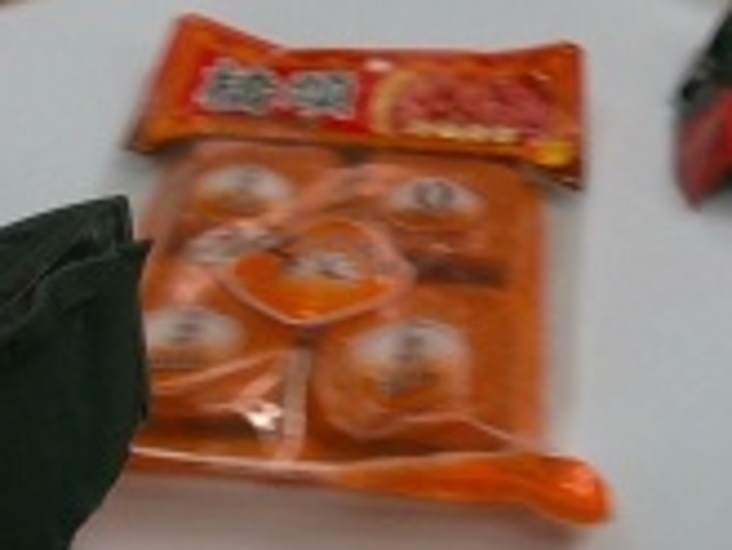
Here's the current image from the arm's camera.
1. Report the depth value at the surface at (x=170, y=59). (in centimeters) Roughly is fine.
43
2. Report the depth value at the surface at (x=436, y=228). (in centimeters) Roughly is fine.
34
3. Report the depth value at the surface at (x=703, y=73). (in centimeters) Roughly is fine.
43
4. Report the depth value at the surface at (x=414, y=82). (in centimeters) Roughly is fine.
43
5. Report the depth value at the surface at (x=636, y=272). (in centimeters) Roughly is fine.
35
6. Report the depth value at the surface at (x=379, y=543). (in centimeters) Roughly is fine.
27
